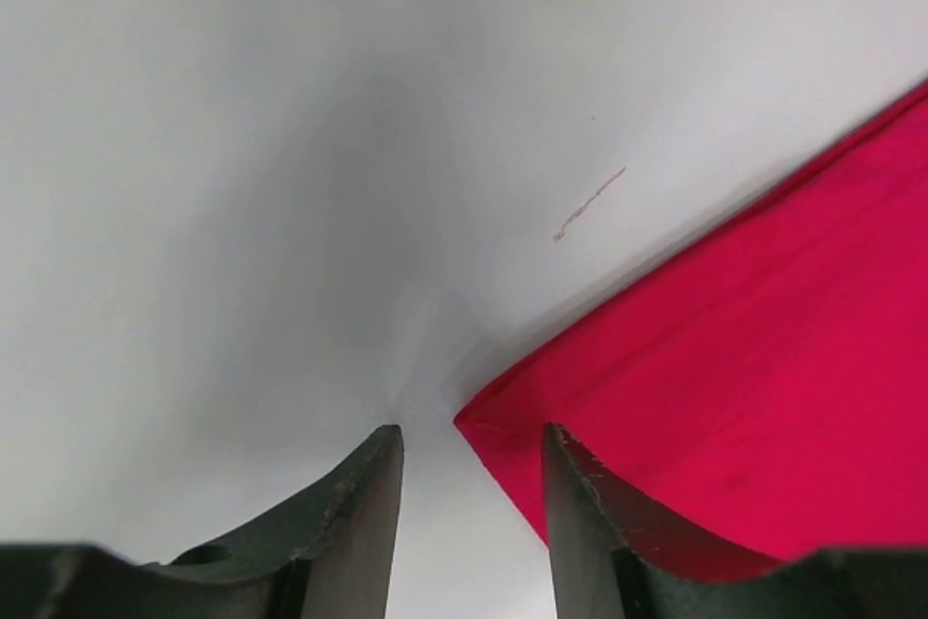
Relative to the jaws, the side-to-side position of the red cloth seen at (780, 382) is 0.089 m to the right.
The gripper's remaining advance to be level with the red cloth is 0.025 m.
